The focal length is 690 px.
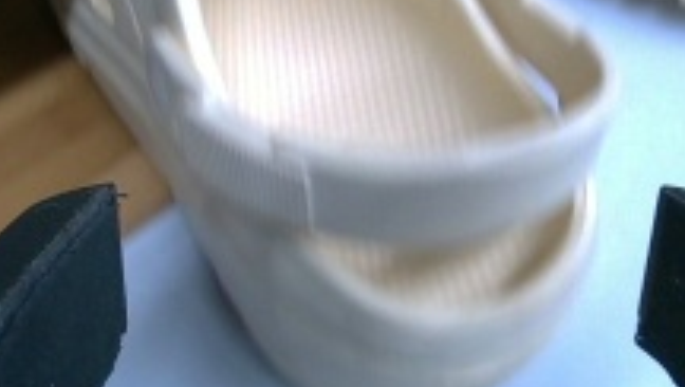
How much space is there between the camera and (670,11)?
0.28 m

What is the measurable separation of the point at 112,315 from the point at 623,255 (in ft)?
0.57

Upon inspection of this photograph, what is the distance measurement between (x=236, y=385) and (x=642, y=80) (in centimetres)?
18.4

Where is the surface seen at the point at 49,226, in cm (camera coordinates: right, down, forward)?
(-3.5, 0.4, 8.1)

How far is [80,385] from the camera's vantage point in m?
0.08

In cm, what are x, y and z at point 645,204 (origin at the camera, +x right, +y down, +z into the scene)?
(9.9, 0.4, 22.8)

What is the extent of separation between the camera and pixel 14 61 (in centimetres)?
24.6

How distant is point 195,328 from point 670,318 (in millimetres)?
138

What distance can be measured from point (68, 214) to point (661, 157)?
8.32 inches

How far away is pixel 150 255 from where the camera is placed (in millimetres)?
210

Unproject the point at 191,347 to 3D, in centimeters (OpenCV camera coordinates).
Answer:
(-4.3, 4.4, 19.5)

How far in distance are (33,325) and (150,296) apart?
0.446 ft

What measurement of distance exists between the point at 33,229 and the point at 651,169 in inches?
8.29

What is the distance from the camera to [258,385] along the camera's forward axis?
190 mm

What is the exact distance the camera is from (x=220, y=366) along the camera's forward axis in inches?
7.57

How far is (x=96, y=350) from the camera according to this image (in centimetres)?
8.6

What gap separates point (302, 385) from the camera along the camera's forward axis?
7.16 inches

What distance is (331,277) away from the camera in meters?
0.14
